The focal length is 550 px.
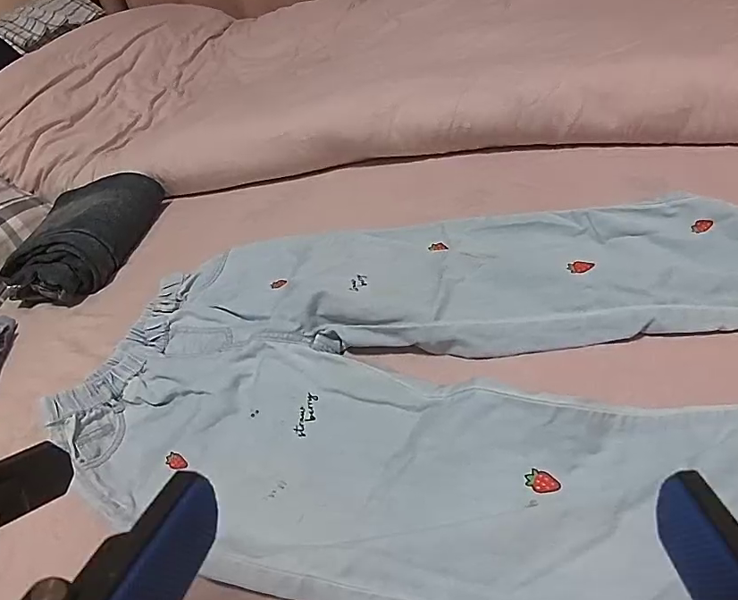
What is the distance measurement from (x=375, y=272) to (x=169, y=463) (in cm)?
21.8

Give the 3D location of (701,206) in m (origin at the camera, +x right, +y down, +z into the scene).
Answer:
(0.268, -0.081, 0.383)

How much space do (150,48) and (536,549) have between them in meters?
1.215

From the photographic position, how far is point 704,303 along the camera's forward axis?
1.042ft

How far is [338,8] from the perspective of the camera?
1.067m

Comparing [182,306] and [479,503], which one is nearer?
[479,503]

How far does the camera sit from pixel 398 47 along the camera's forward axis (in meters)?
0.792

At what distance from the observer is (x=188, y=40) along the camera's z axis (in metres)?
1.115

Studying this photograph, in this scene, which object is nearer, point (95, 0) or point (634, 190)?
point (634, 190)

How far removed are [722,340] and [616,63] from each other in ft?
1.177

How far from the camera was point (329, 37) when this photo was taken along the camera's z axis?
973mm

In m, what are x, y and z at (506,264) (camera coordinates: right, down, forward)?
(0.103, -0.028, 0.406)

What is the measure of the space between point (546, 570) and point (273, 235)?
1.479 feet

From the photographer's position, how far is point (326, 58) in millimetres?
870

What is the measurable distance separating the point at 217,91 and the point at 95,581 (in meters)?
0.986

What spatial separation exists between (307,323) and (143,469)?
0.554ft

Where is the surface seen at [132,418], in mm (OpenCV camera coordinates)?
(-198, 94, 417)

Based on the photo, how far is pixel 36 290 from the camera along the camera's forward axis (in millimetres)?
643

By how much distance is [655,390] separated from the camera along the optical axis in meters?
0.297

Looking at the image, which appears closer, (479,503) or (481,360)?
(479,503)

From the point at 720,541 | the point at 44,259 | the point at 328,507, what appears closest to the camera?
the point at 720,541

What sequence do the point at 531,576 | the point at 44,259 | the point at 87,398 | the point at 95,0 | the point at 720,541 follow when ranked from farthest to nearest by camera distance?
the point at 95,0 → the point at 44,259 → the point at 87,398 → the point at 531,576 → the point at 720,541

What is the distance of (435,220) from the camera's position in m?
0.517
